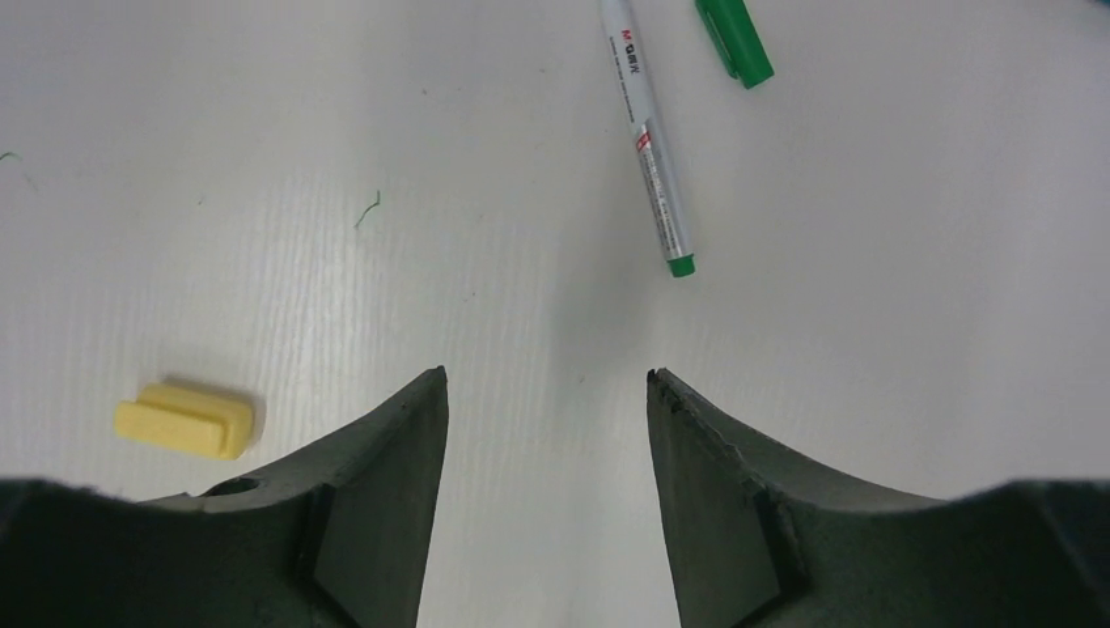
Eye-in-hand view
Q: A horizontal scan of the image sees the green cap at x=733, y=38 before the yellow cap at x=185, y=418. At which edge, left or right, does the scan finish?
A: left
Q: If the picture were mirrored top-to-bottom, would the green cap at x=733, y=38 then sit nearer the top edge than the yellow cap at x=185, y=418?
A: no
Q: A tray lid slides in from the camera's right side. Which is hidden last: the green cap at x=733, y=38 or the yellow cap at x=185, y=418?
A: the yellow cap
